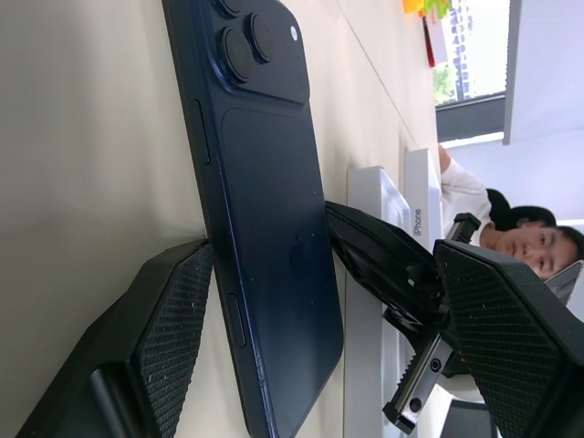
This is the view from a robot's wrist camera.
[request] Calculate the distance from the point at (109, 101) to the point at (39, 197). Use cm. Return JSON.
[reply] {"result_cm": 2.8}
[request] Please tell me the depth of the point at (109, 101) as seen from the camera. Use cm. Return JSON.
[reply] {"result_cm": 8.1}
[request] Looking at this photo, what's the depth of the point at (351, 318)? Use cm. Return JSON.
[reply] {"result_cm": 20.1}
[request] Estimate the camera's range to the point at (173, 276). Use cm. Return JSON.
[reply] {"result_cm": 7.2}
